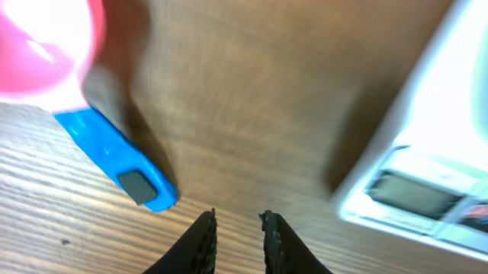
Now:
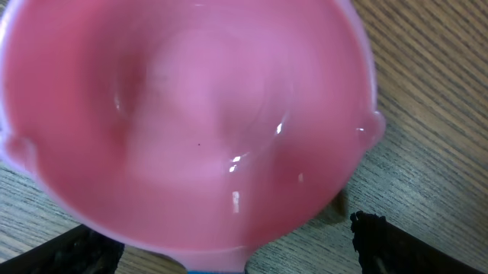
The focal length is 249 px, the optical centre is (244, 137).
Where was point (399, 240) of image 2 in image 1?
on the gripper
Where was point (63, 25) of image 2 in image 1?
out of view
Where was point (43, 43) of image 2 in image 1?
out of view
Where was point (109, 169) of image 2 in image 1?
out of view
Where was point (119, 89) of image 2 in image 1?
out of view
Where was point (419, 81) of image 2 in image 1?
out of view
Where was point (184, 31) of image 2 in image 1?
out of view
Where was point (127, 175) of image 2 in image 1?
out of view
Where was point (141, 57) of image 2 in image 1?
out of view
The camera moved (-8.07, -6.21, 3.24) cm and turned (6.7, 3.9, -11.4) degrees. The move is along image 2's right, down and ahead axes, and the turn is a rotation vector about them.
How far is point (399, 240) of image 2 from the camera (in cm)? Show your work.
Match in image 1: it moves with the camera, so can't triangulate
Depth by eye ≈ 7.3 cm
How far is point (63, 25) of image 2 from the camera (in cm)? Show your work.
Match in image 1: out of view, so can't triangulate
Depth by eye ≈ 7.1 cm
